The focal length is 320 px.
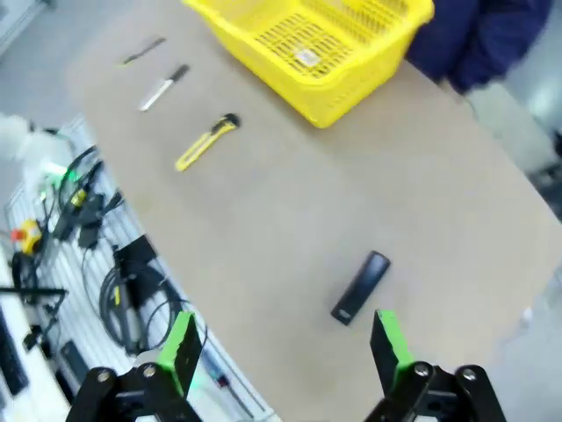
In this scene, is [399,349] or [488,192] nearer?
[399,349]

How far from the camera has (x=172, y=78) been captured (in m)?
0.664

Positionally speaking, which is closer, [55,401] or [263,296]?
[263,296]

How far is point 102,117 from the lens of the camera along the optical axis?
72.5cm

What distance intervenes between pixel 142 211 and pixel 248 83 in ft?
1.104

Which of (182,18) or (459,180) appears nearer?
(459,180)

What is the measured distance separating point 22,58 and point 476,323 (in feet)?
13.523

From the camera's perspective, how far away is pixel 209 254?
560 millimetres

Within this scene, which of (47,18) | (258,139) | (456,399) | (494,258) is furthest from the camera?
(47,18)

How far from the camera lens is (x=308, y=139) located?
536mm

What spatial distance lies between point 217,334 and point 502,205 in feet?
1.706

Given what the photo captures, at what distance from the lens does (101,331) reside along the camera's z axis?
0.800 m

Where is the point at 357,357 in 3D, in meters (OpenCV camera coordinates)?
(0.129, 0.209, 0.450)

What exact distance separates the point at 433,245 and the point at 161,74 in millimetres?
683

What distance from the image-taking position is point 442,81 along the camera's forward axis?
500 mm

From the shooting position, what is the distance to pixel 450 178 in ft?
1.475

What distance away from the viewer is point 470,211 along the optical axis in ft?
1.416

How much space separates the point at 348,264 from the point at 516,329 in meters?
0.301

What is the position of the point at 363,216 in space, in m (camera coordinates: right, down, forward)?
(0.140, -0.006, 0.487)

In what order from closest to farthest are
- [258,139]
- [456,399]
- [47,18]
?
[456,399] < [258,139] < [47,18]

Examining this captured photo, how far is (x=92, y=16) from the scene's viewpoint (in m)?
2.102

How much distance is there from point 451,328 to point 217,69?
0.654m

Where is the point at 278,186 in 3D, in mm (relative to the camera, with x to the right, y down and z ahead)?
(9, -57, 540)
